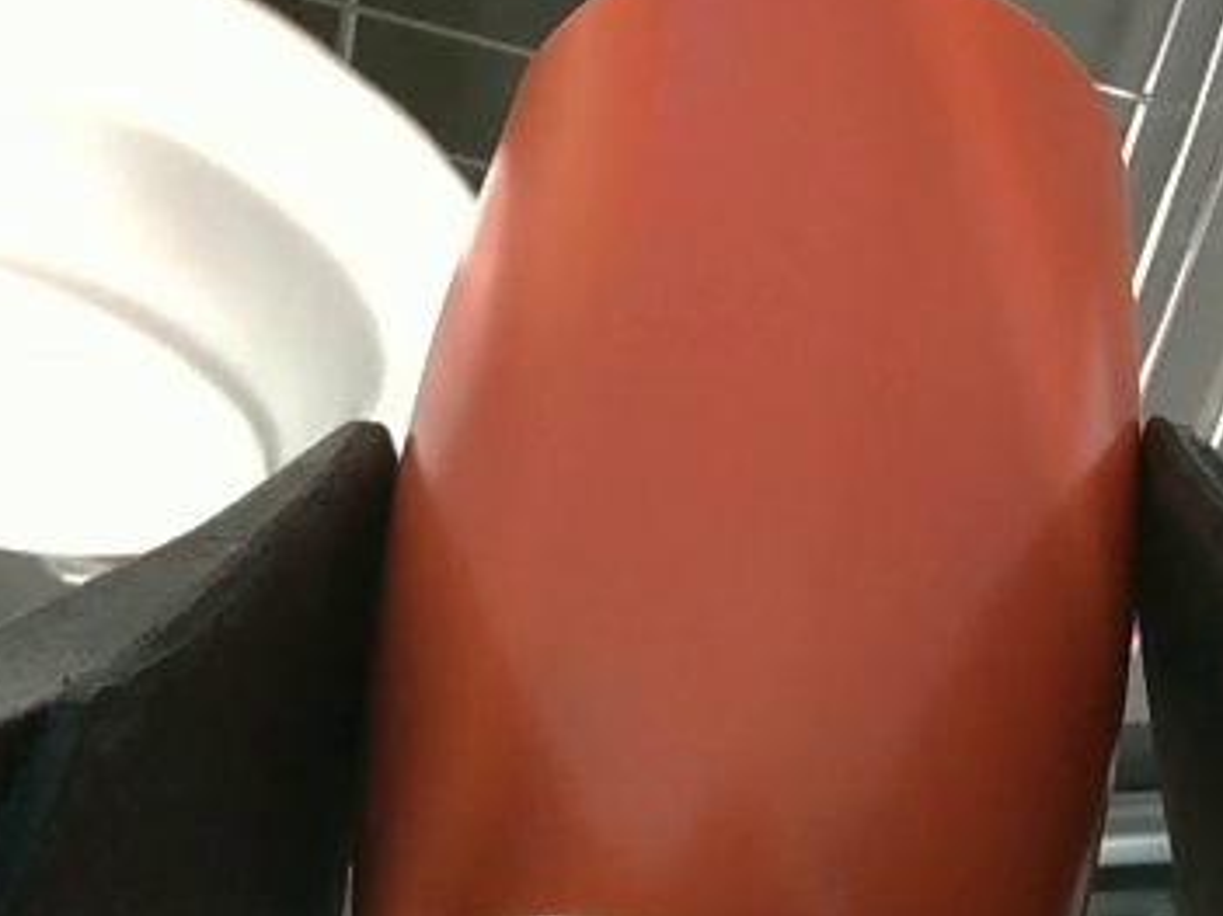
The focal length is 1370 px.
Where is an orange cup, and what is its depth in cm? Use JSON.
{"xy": [757, 499], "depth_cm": 10.8}
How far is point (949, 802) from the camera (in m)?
0.101
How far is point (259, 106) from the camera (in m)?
0.250
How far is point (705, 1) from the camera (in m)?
0.145
